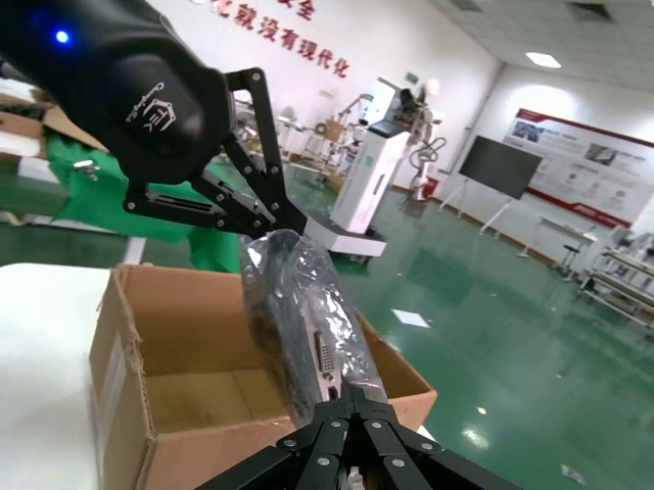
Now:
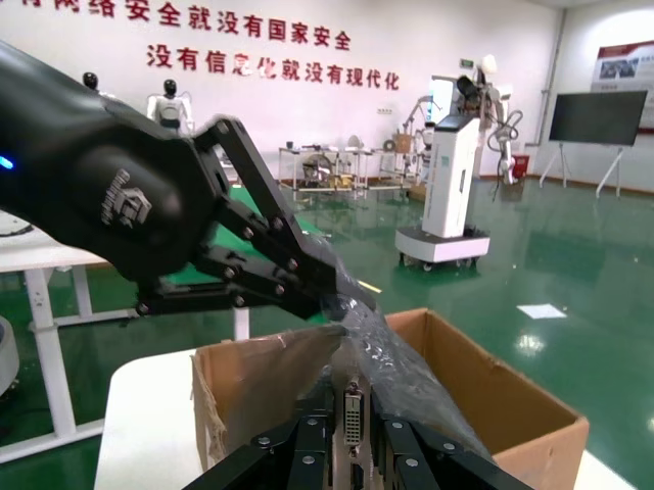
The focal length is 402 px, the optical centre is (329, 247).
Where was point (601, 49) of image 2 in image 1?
[520, 109]
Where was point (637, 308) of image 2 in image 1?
[482, 334]
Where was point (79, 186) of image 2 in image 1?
[117, 80]
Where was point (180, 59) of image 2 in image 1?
out of view
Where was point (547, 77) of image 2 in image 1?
[473, 116]
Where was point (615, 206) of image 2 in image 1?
[491, 246]
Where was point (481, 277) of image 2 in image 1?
[369, 276]
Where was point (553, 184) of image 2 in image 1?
[450, 212]
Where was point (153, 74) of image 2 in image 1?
out of view
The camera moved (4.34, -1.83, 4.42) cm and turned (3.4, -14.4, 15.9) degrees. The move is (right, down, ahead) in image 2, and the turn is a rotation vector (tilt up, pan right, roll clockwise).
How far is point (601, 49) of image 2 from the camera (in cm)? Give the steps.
Match in image 1: (520, 109)
Lens distortion: small
Without the rotation = (520, 109) rotated by (-3.4, 14.4, -15.9) degrees = (604, 48)
Parallax in x = 604 - 601 = 3 px, too small to triangulate
Estimated depth ~ 602.0 cm
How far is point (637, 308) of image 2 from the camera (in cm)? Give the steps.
Match in image 1: (482, 334)
Lens distortion: small
Without the rotation = (482, 334) rotated by (-3.4, 14.4, -15.9) degrees = (641, 306)
Parallax in x = 641 - 637 = 4 px, too small to triangulate
Estimated depth ~ 259.7 cm
